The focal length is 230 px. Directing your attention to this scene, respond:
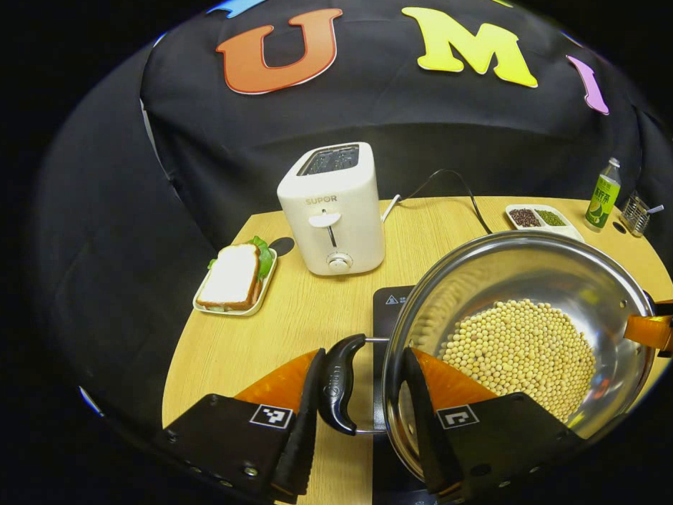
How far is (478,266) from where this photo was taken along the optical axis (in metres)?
0.161

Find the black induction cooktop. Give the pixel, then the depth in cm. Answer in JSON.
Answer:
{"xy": [391, 304], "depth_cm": 22.7}

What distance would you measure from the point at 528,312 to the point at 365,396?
191 mm

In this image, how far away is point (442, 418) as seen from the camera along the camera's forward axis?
0.055 meters

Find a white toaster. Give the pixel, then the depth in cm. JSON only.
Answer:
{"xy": [334, 207], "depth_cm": 24.7}

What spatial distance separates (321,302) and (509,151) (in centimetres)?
59.6

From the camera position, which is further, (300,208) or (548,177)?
(548,177)

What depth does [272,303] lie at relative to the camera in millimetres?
317

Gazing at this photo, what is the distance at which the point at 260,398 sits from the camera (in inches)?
3.23

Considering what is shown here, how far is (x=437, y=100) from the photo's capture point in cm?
35.8

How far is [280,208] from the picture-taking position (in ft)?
1.923

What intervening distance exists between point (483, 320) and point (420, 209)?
1.035 feet

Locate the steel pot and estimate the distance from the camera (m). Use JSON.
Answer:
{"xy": [523, 282], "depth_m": 0.168}

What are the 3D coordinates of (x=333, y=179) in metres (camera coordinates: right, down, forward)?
(-0.005, -0.091, 0.242)

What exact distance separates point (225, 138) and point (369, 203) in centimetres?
44.9

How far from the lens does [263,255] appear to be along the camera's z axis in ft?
1.188

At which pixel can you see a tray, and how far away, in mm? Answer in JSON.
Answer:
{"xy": [252, 310], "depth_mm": 291}

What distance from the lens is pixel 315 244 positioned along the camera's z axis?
0.290 metres

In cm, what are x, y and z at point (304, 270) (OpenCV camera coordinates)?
(-5.1, 3.2, 35.8)

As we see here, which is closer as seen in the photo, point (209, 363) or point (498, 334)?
point (498, 334)

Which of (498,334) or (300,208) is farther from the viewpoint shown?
(300,208)
